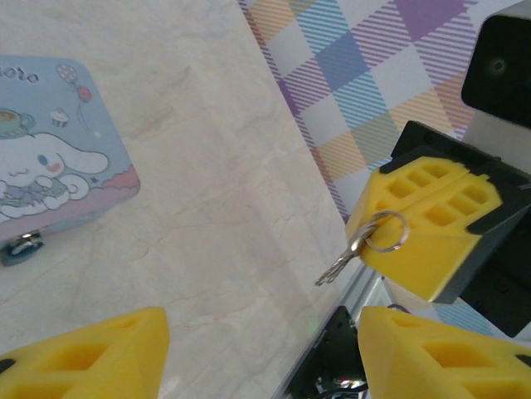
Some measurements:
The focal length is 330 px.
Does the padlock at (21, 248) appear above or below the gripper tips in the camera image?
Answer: The padlock at (21, 248) appears above the gripper tips in the camera image.
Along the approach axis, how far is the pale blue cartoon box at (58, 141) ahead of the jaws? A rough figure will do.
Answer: That'd be 7 in.
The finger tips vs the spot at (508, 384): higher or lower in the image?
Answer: The finger tips are higher in the image.
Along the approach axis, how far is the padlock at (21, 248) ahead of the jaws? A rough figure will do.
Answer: That'd be 5 in.
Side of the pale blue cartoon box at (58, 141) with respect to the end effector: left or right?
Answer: Looks like left.
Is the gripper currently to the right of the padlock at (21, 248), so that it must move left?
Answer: yes
